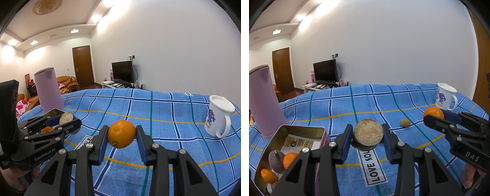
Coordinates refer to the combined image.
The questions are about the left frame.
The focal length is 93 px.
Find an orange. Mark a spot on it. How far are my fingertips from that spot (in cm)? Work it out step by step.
Where the fingertips would meet: pixel (122, 129), depth ≈ 12.9 cm
Orange: pixel (121, 134), depth ≈ 10.0 cm
Ahead = object depth − fingertip depth = 10.0 − 12.9 = -2.9 cm
Right of the fingertips ≈ -0.1 cm
Down from the fingertips ≈ -0.2 cm
Straight-line distance = √(ahead² + right² + down²) = √((-2.9)² + (-0.1)² + (-0.2)²) = 2.9 cm
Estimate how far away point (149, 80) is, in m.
1.533
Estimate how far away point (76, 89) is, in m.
3.162
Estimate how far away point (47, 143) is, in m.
0.075
